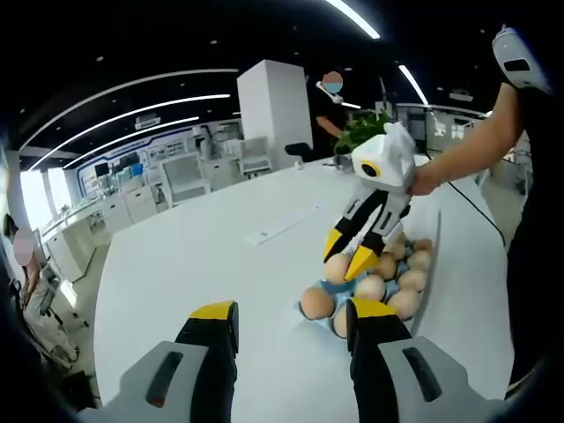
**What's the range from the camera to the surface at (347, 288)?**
About 9.3 inches

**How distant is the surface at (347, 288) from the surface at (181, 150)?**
About 352.2 inches

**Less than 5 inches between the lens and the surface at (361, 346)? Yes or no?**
Yes

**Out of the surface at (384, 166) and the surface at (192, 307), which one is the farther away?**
The surface at (192, 307)

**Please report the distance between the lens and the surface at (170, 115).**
About 189.8 inches

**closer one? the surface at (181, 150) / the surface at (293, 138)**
The surface at (293, 138)

